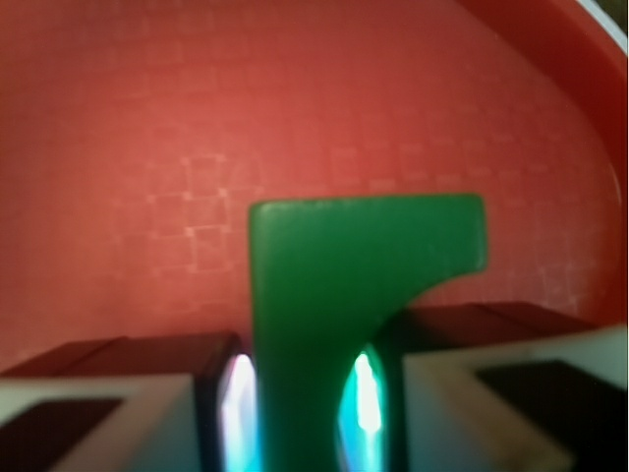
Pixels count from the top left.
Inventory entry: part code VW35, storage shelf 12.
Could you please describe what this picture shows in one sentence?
A green block with a curved cut-out sits between two gripper fingers above a red, textured surface with a raised rim.
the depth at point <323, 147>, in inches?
3 inches
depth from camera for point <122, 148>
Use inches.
3 inches
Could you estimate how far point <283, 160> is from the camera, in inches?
3 inches
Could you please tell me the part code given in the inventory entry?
The part code is VW35.
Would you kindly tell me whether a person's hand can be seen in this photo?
No, there is no person's hand in view.
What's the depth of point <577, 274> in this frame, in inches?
3 inches
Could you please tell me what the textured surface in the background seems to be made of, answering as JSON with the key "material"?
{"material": "plastic"}
